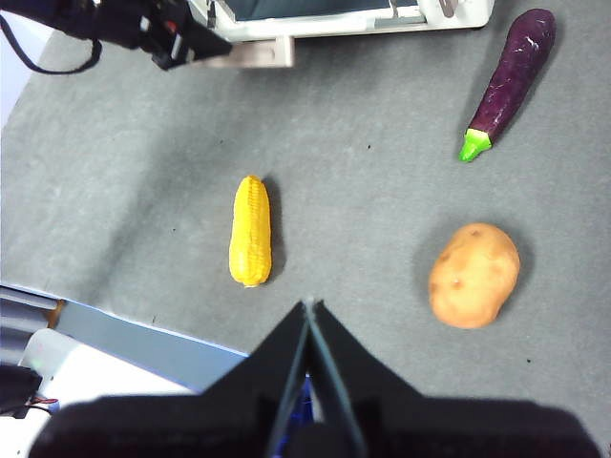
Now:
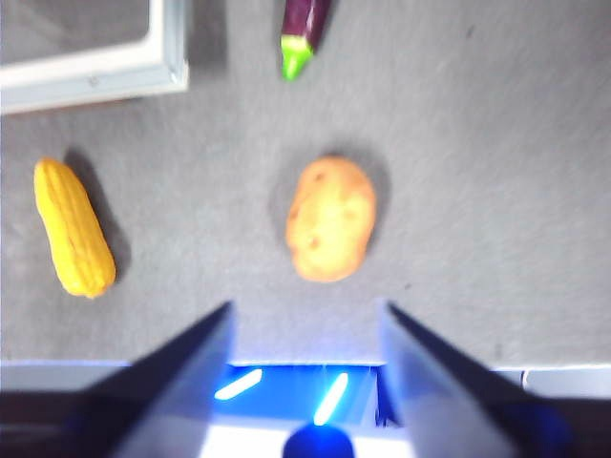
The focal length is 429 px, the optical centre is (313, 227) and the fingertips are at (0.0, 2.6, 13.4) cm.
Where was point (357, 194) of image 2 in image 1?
[507, 256]
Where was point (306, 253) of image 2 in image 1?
[448, 291]
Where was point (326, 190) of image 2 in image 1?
[480, 244]
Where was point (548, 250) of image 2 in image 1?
out of view
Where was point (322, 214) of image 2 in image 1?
[471, 262]
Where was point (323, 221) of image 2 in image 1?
[471, 268]
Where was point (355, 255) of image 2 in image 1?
[491, 307]
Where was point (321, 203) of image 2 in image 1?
[472, 253]
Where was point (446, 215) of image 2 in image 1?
[582, 305]
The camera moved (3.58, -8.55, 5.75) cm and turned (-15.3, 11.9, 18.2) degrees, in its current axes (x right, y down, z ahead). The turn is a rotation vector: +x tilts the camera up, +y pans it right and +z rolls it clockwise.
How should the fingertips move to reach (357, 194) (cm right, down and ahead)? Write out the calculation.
Same point in image 1: (507, 256)
Lens distortion: small
Without the rotation = (507, 256) rotated by (15.3, -11.9, -18.2) degrees = (395, 97)
Shift in y = 97 − 194 = -97 px
Pixels from centre = 97 − 227 = -130 px
Depth = (focal length × move down − pixels from centre × move ahead) ÷ shift = (429 × (-8.55) − (-130) × 5.75) ÷ (-97) = (-3667.95 − (-747.5)) ÷ (-97) = -2920.45 ÷ (-97) = 30.1 cm
Right of the camera = (x − centre x) × depth ÷ focal length = (357 − 313) × 30.1 ÷ 429 = 3.1 cm
Down from the camera = (y − centre y) × depth ÷ focal length = (194 − 227) × 30.1 ÷ 429 = -2.3 cm
Offset = (right, down, depth) − fingertips = (3.1, -2.3, 30.1) − (0.0, 2.6, 13.4) = (3.1, -4.9, 16.7) cm
Between the fingers? no
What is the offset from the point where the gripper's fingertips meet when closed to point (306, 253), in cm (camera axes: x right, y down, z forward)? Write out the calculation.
Same point in image 1: (448, 291)
Lens distortion: small
Without the rotation = (448, 291) rotated by (15.3, -11.9, -18.2) degrees = (351, 147)
Shift in y = 147 − 253 = -106 px
Pixels from centre = 147 − 227 = -80 px
Depth = (focal length × move down − pixels from centre × move ahead) ÷ shift = (429 × (-8.55) − (-80) × 5.75) ÷ (-106) = (-3667.95 − (-460)) ÷ (-106) = -3207.95 ÷ (-106) = 30.3 cm
Right of the camera = (x − centre x) × depth ÷ focal length = (306 − 313) × 30.3 ÷ 429 = -0.5 cm
Down from the camera = (y − centre y) × depth ÷ focal length = (253 − 227) × 30.3 ÷ 429 = 1.8 cm
Offset = (right, down, depth) − fingertips = (-0.5, 1.8, 30.3) − (0.0, 2.6, 13.4) = (-0.5, -0.8, 16.9) cm
Between the fingers? no
